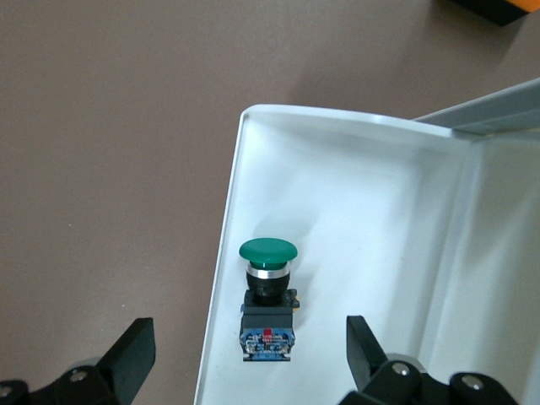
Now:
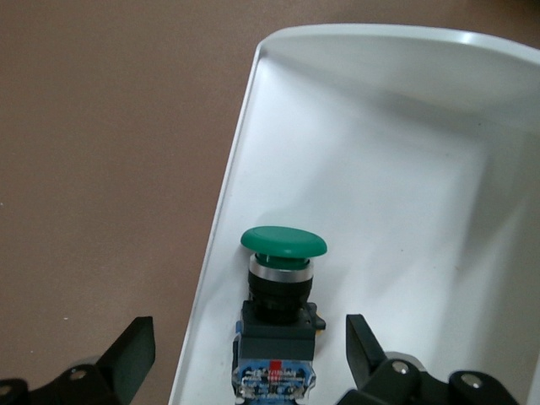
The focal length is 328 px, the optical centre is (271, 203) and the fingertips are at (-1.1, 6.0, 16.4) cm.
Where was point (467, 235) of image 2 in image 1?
[408, 234]
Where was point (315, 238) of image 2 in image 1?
[289, 246]
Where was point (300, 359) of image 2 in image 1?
[284, 327]
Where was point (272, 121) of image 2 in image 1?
[259, 162]
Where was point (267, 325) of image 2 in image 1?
[260, 306]
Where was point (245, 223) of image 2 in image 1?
[243, 236]
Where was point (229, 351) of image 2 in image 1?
[238, 323]
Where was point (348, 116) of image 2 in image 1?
[312, 155]
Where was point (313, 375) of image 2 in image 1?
[293, 337]
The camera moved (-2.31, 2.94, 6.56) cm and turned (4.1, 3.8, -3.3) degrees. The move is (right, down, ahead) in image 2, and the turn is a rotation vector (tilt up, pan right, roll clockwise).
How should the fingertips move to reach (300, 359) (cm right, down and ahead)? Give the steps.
Same point in image 1: (284, 327)
Lens distortion: small
Corrected for the turn = (284, 327) rotated by (-4.1, -3.8, 3.3) degrees = (254, 355)
Parallax in x = 254 − 300 = -46 px
Pixels from centre = 254 − 271 = -17 px
Depth = (focal length × move right − pixels from centre × move ahead) / parallax = (328 × (-2.31) − (-17) × 6.56) / (-46) = (-757.68 − (-111.52)) / (-46) = -646.16 / (-46) = 14.0 cm
Right of the camera = (x − centre x) × depth / focal length = (300 − 271) × 14.0 / 328 = 1.2 cm
Down from the camera = (y − centre y) × depth / focal length = (359 − 203) × 14.0 / 328 = 6.7 cm
From the fingertips = (right, down, depth) − fingertips = (1.2, 6.7, 14.0) − (-1.1, 6.0, 16.4) = (2.3, 0.7, -2.4) cm
If I closed now, would that point be between the fingertips? maybe
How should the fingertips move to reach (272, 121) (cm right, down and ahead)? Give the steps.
Same point in image 1: (259, 162)
Lens distortion: small
Corrected for the turn = (259, 162) rotated by (-4.1, -3.8, 3.3) degrees = (239, 184)
Parallax in y = 184 − 121 = 63 px
Pixels from centre = 184 − 203 = -19 px
Depth = (focal length × move down − pixels from centre × move ahead) / parallax = (328 × 2.94 − (-19) × 6.56) / 63 = (964.32 − (-124.64)) / 63 = 1088.96 / 63 = 17.3 cm
Right of the camera = (x − centre x) × depth / focal length = (272 − 271) × 17.3 / 328 = 0.1 cm
Down from the camera = (y − centre y) × depth / focal length = (121 − 203) × 17.3 / 328 = -4.3 cm
From the fingertips = (right, down, depth) − fingertips = (0.1, -4.3, 17.3) − (-1.1, 6.0, 16.4) = (1.2, -10.3, 0.9) cm
If I closed now, would that point be between the fingertips? no
